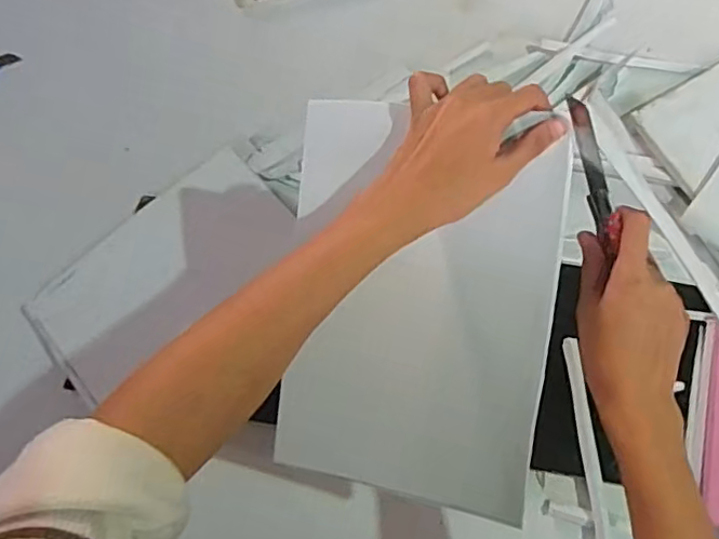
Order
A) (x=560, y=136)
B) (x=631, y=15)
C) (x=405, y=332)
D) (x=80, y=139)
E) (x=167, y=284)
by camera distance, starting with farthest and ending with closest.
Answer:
(x=80, y=139) > (x=631, y=15) > (x=167, y=284) > (x=405, y=332) > (x=560, y=136)

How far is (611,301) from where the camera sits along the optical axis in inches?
14.44

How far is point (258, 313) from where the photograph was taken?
337 mm

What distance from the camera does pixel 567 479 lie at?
1.974 ft

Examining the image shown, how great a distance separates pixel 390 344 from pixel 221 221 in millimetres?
330

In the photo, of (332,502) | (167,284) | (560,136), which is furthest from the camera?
(167,284)

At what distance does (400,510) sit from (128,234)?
0.41m

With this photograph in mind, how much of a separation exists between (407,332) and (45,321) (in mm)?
437

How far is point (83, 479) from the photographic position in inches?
11.48

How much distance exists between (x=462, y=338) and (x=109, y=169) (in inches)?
32.47

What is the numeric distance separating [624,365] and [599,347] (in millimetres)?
19

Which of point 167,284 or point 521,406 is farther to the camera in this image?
point 167,284

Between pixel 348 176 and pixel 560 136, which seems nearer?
pixel 560 136

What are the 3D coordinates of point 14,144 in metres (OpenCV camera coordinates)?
(-0.492, -0.181, 0.944)

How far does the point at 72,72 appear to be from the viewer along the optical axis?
95.4cm

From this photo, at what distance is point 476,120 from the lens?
0.37 metres

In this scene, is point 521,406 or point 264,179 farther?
point 264,179

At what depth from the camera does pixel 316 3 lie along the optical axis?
2.707ft

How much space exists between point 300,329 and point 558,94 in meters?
0.54

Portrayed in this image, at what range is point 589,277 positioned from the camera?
393 mm

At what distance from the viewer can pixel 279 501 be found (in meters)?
0.61

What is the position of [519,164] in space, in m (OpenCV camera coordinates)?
(0.099, -0.064, 0.370)

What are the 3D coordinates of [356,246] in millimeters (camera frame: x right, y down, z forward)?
(-1, -13, 353)
